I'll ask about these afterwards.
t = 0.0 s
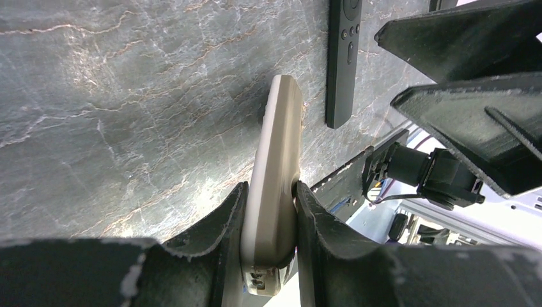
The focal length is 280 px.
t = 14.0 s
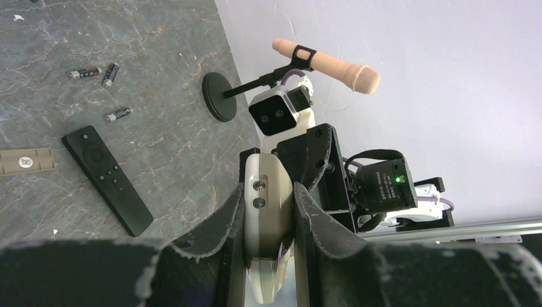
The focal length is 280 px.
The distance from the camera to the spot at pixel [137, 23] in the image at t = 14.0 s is 45.3 cm.
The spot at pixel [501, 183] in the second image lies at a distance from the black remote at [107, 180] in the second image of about 88.0 cm.
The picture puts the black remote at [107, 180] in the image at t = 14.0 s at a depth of 33.5 cm.
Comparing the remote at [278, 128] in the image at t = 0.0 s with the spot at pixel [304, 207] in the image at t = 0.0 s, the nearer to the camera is the spot at pixel [304, 207] in the image at t = 0.0 s.
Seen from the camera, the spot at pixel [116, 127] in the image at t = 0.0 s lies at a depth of 12.5 cm.
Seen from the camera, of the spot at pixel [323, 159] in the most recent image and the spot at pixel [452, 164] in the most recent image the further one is the spot at pixel [452, 164] in the most recent image.
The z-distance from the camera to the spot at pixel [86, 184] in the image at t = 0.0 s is 12.3 cm.
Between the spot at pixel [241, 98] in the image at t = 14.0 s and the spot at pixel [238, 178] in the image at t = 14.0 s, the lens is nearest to the spot at pixel [238, 178] in the image at t = 14.0 s.
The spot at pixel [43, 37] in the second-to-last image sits 9.6 cm from the camera.
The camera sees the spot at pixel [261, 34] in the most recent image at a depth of 78.0 cm.
